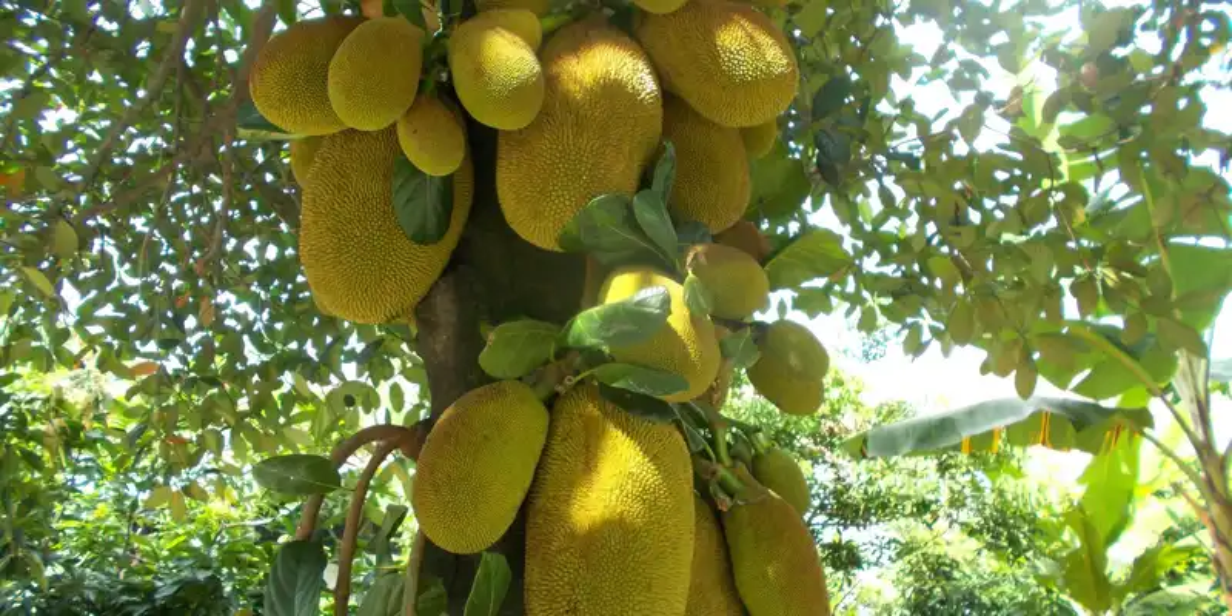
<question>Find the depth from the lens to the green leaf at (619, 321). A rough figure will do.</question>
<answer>~1.8 m</answer>
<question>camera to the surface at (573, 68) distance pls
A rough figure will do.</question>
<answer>~2.1 m</answer>
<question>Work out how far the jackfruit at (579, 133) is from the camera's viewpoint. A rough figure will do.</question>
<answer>~2.0 m</answer>
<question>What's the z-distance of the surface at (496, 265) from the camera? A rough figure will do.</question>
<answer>~2.1 m</answer>
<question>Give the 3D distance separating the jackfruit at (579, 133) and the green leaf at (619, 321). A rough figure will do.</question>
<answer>~0.4 m</answer>
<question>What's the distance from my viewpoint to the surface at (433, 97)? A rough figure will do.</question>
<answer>~2.1 m</answer>
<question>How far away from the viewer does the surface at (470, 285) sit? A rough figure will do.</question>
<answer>~2.1 m</answer>
